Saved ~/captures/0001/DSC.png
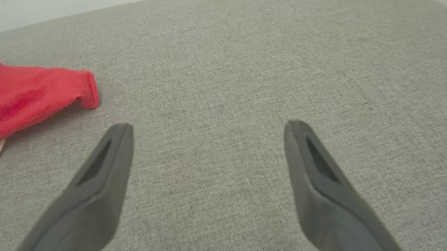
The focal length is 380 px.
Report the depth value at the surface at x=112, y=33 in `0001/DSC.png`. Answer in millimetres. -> about 366 millimeters
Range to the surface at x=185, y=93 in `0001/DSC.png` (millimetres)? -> about 269 millimeters
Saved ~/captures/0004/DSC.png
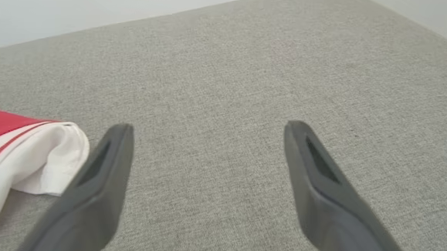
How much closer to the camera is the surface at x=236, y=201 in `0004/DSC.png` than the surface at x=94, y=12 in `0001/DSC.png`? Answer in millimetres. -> 221 millimeters
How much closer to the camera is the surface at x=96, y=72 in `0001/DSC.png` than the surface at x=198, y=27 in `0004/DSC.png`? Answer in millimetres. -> 109 millimeters
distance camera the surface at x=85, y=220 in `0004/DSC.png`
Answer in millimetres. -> about 80 millimeters
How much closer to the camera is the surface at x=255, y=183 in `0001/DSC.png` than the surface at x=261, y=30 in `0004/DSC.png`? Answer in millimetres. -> 182 millimeters
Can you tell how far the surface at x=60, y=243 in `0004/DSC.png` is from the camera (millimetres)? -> about 72 millimeters
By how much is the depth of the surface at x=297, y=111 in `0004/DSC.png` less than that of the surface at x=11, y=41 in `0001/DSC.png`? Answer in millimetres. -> 118 millimeters
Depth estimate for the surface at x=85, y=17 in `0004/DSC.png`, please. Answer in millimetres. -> about 599 millimeters
